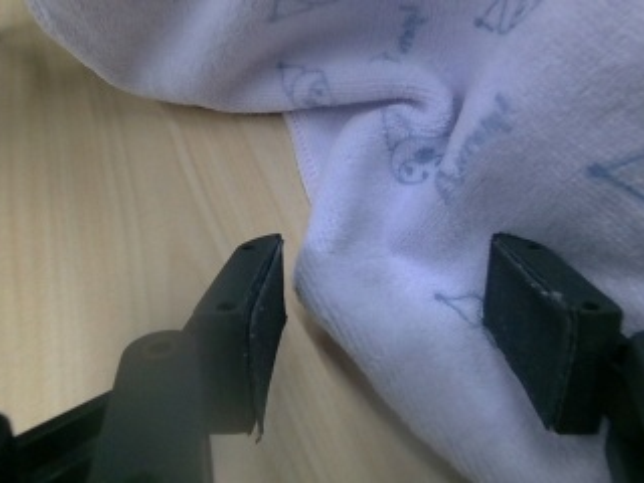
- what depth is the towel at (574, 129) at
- 7.7 centimetres
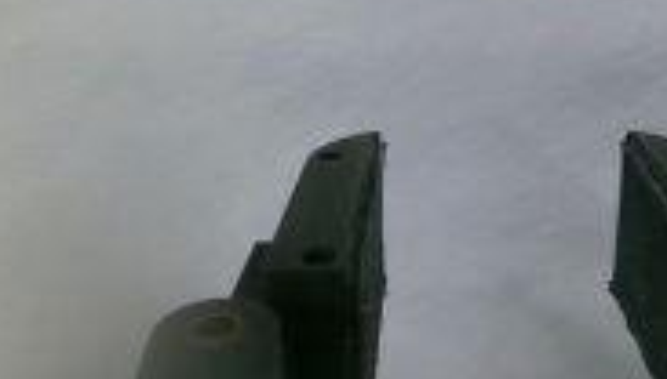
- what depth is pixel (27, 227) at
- 19.7 centimetres
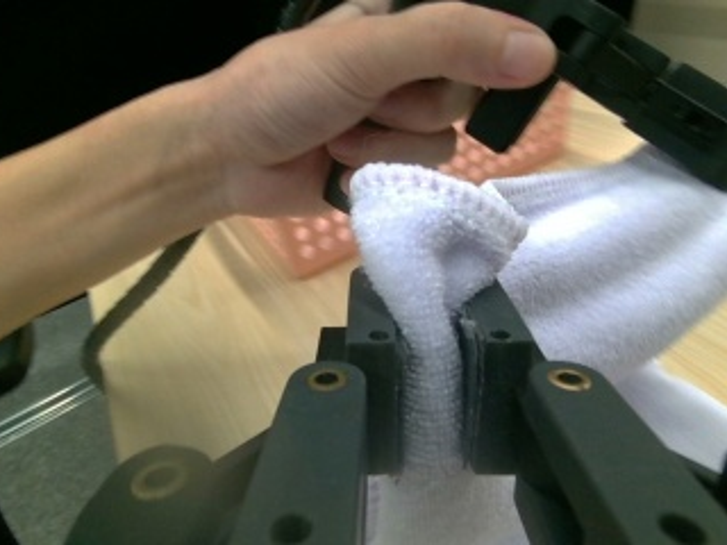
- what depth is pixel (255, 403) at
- 28.2 centimetres
